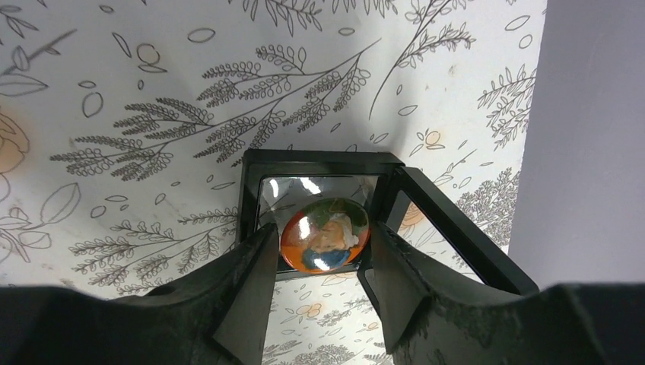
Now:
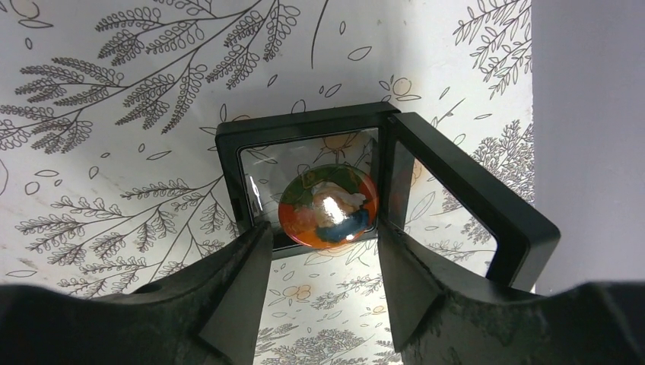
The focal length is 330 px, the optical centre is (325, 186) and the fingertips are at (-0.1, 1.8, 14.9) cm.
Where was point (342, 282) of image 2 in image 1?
[349, 301]
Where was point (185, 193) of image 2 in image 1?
[236, 220]
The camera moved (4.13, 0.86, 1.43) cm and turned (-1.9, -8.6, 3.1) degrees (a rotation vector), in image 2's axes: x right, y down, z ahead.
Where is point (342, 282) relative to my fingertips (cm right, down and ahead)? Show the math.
Match in image 1: (349, 301)
Lens distortion: small
Without the rotation = (349, 301) rotated by (1.9, 8.6, -3.1) degrees = (405, 289)
Shift in x = 405 - 342 = 63 px
Pixels from centre = 405 - 325 = 80 px
Depth = (focal length * move right - pixels from centre * move ahead) / shift = (330 * 4.13 - 80 * 1.43) / 63 = (1362.9 - 114.4) / 63 = 1248.5 / 63 = 19.8 cm
Right of the camera = (x - centre x) * depth / focal length = (342 - 325) * 19.8 / 330 = 1.0 cm
Down from the camera = (y - centre y) * depth / focal length = (282 - 186) * 19.8 / 330 = 5.8 cm
From the fingertips = (right, down, depth) - fingertips = (1.0, 5.8, 19.8) - (-0.1, 1.8, 14.9) = (1.1, 4.0, 4.9) cm
If I closed now, would that point be between the fingertips? no
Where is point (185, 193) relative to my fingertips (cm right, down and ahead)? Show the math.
Match in image 1: (236, 220)
Lens distortion: small
Without the rotation = (236, 220) rotated by (1.9, 8.6, -3.1) degrees = (289, 211)
Shift in x = 289 - 185 = 104 px
Pixels from centre = 289 - 325 = -36 px
Depth = (focal length * move right - pixels from centre * move ahead) / shift = (330 * 4.13 - (-36) * 1.43) / 104 = (1362.9 - (-51.48)) / 104 = 1414.38 / 104 = 13.6 cm
Right of the camera = (x - centre x) * depth / focal length = (185 - 325) * 13.6 / 330 = -5.8 cm
Down from the camera = (y - centre y) * depth / focal length = (193 - 186) * 13.6 / 330 = 0.3 cm
From the fingertips = (right, down, depth) - fingertips = (-5.8, 0.3, 13.6) - (-0.1, 1.8, 14.9) = (-5.7, -1.5, -1.3) cm
If I closed now, would that point be between the fingertips? no
